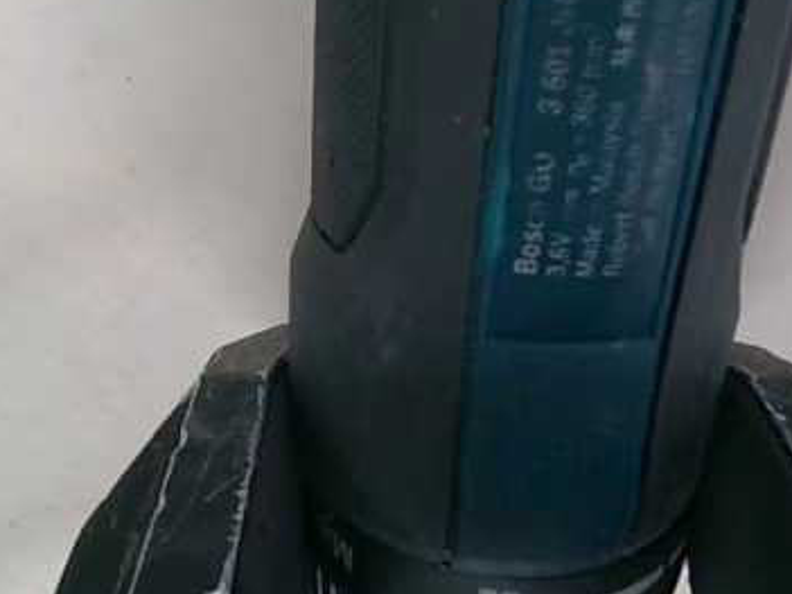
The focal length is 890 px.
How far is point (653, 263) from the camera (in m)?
0.062
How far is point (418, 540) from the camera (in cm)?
7.2
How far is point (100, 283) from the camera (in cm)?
10.4
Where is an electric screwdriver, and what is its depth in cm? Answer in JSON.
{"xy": [562, 14], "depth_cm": 5.5}
